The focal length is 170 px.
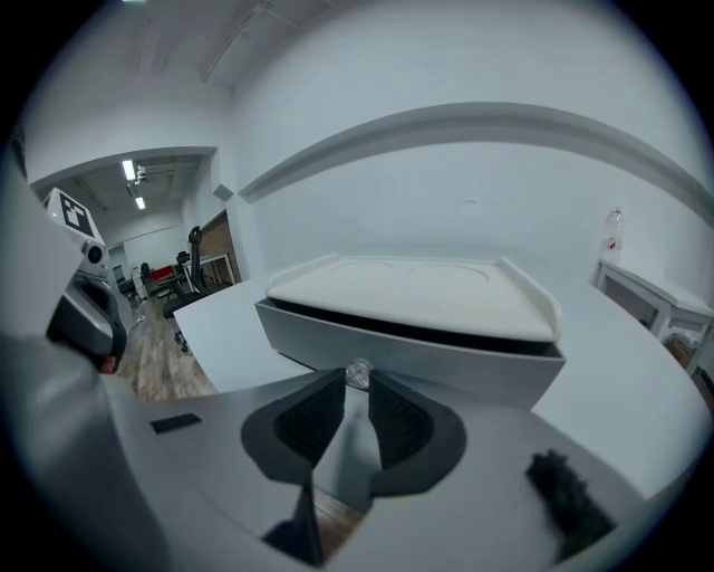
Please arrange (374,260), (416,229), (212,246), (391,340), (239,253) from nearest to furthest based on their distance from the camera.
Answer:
(391,340) → (374,260) → (416,229) → (239,253) → (212,246)

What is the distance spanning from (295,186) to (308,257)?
0.660 m

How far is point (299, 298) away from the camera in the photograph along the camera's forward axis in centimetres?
13.6

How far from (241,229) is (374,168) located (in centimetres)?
166.6

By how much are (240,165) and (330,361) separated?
2.285 m

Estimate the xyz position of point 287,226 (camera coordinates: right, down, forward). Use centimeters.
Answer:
(-69.1, -59.0, 153.2)

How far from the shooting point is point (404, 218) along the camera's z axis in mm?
975

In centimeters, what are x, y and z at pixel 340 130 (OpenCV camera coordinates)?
(-10.3, -95.2, 80.7)

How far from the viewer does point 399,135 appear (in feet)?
2.605

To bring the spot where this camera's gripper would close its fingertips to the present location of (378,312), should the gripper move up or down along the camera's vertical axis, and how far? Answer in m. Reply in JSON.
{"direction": "up", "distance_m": 0.035}

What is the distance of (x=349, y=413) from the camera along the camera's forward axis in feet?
0.350

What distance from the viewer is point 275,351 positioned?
0.178m

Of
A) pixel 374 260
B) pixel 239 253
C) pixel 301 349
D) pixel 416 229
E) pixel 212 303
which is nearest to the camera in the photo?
pixel 301 349

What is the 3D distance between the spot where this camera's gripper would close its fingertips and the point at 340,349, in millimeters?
16

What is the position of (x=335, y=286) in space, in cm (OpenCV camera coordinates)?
(-2.0, 0.0, 14.7)

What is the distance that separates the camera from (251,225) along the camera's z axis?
5.883ft

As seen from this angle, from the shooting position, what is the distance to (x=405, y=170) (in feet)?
2.840

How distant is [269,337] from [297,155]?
55.97 inches

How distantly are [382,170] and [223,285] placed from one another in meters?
3.493

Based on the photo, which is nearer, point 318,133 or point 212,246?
point 318,133

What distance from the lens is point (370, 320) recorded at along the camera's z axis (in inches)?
4.62

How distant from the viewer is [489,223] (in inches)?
29.31

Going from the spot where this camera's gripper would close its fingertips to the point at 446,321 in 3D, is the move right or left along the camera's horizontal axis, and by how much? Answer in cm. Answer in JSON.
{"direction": "right", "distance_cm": 6.7}

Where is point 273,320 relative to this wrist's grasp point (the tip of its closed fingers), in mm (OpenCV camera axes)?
(-69, -22, 36)

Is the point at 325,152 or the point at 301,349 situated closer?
the point at 301,349

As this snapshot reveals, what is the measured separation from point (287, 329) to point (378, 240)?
3.458 feet

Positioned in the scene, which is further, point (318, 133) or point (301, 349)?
point (318, 133)
